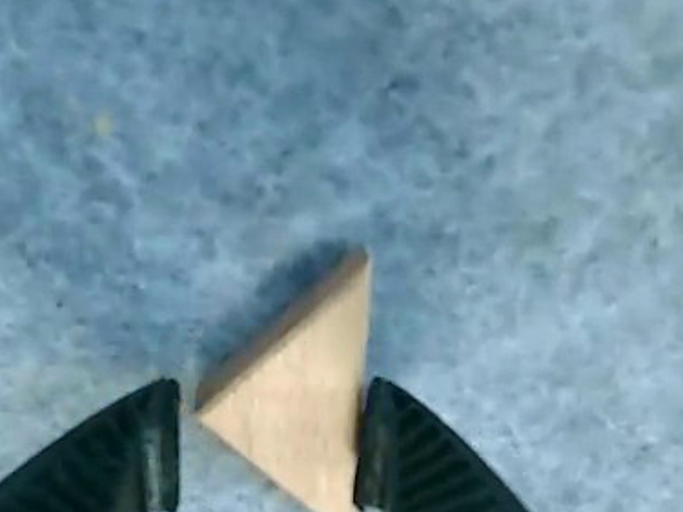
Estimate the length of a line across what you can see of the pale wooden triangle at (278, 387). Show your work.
True size ≈ 2.4 cm
Edges: (199, 382), (361, 393)
Size in pixels = √((361 - 199)² + (393 - 382)²) = 162 px
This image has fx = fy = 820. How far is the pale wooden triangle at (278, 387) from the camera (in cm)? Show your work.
Distance from the camera = focal length · true size / size in pixels = 820 · 2.4 / 162 = 12.1 cm
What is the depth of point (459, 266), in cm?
11.9
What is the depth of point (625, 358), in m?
0.126
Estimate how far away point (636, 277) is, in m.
0.121
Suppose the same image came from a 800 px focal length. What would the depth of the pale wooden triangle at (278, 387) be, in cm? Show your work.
Distance from the camera = focal length · true size / size in pixels = 800 · 2.4 / 162 = 11.9 cm
